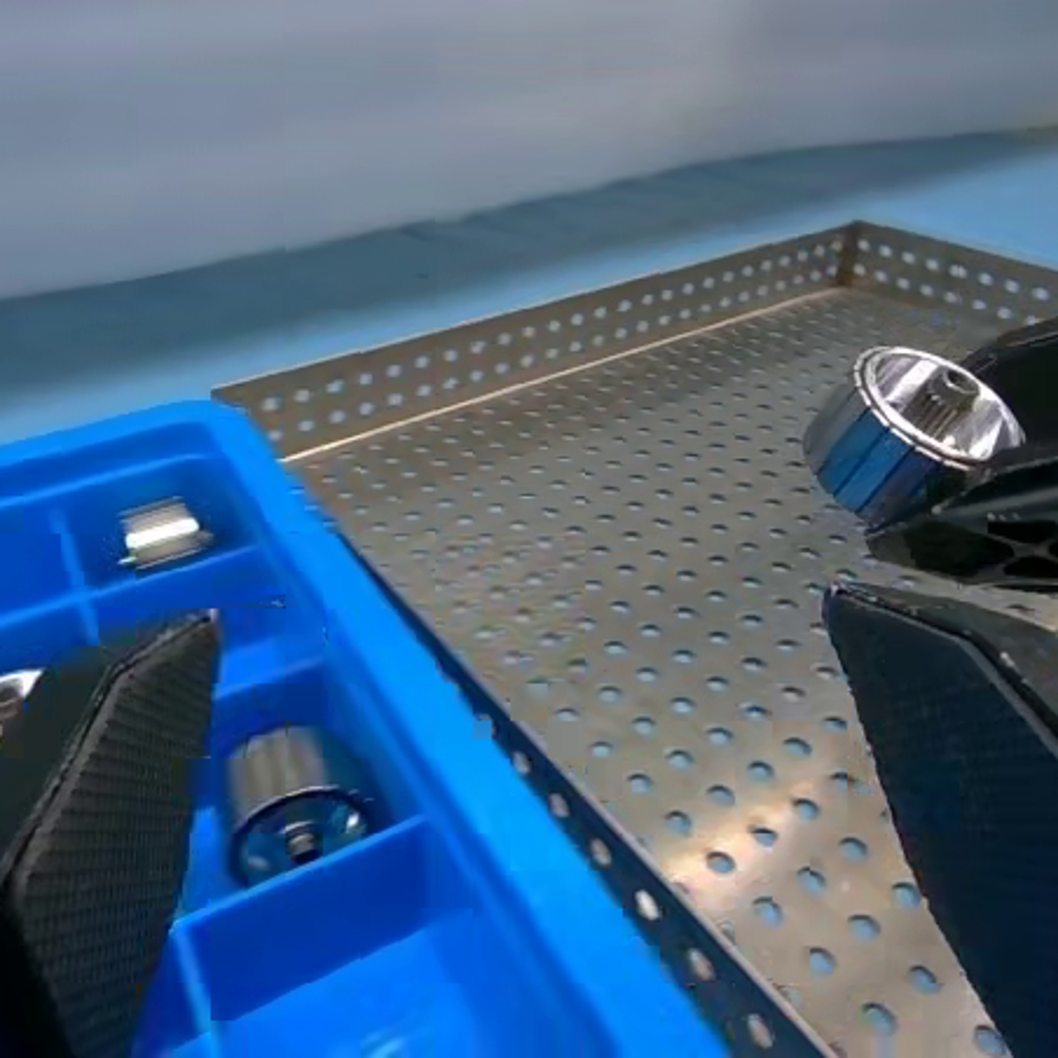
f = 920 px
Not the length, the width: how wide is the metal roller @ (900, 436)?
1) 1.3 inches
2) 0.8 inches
1) 1.3 inches
